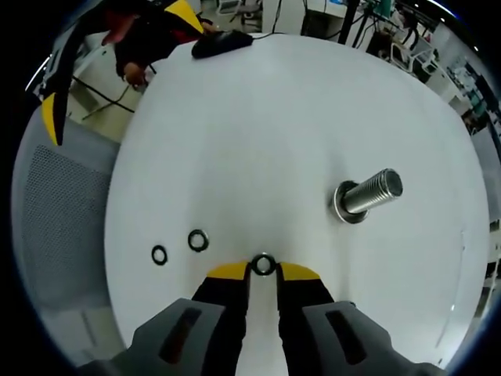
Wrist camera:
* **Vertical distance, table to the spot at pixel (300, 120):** 0 inches
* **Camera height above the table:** 5 inches
